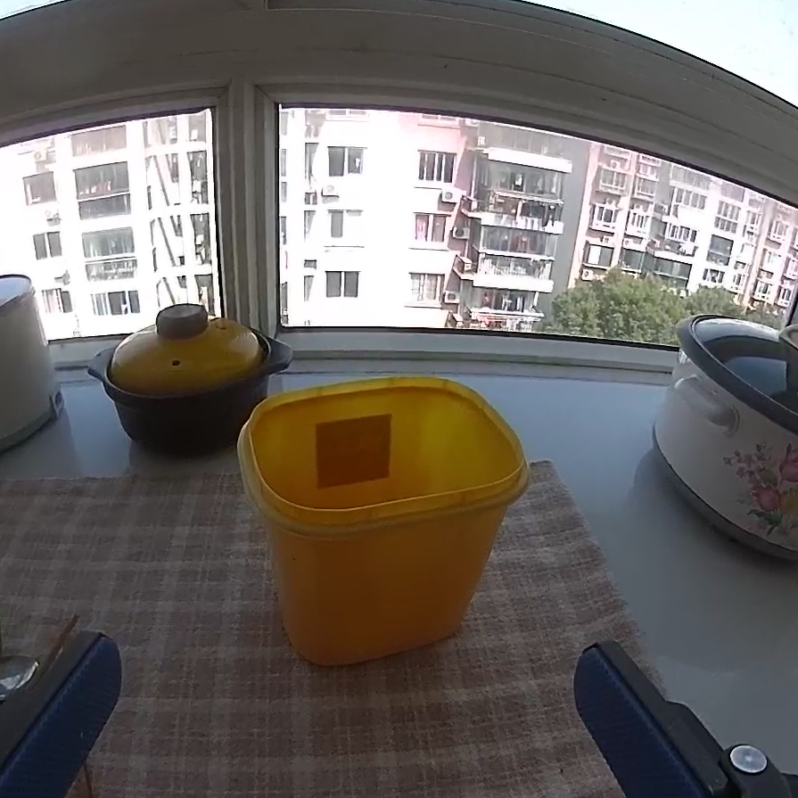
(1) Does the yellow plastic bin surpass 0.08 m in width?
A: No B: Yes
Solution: B
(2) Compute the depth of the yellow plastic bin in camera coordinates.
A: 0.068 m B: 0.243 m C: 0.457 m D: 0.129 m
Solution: B
